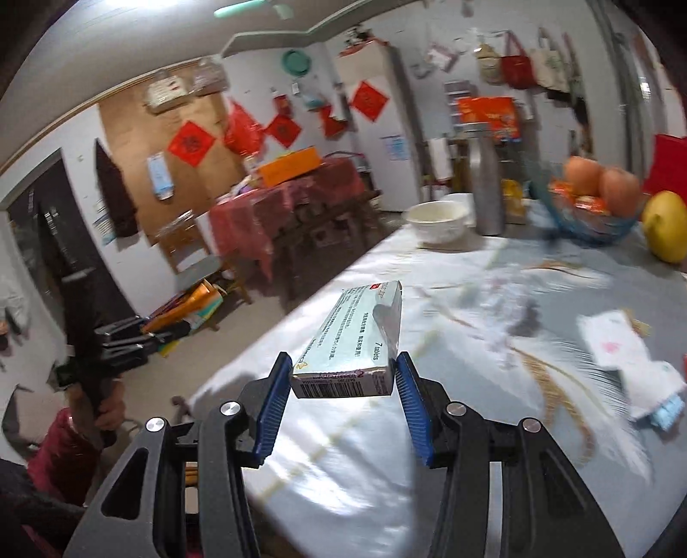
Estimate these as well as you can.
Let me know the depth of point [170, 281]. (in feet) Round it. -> 6 feet
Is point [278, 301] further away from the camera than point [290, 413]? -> Yes
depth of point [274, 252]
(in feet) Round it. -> 5 feet
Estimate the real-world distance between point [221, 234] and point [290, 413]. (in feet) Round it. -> 6 feet
